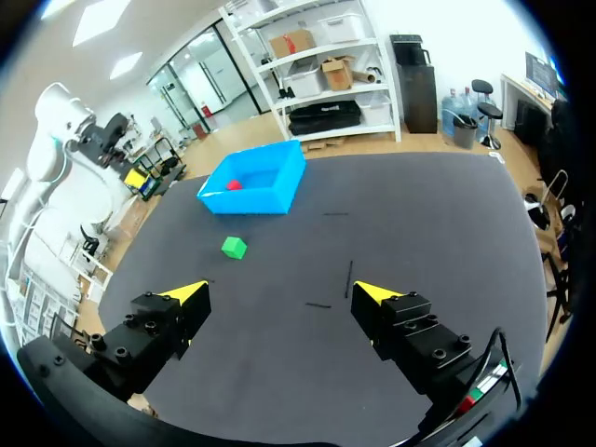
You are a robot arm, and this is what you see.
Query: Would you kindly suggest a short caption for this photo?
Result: Robot gripper over a grey tabletop workspace
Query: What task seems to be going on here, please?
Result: Apparently sorting small blocks into a bin
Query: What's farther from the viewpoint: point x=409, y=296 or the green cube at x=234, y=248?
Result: green cube at x=234, y=248
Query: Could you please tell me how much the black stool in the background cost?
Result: I'm sorry, but the stool's price can't be told from the photo.
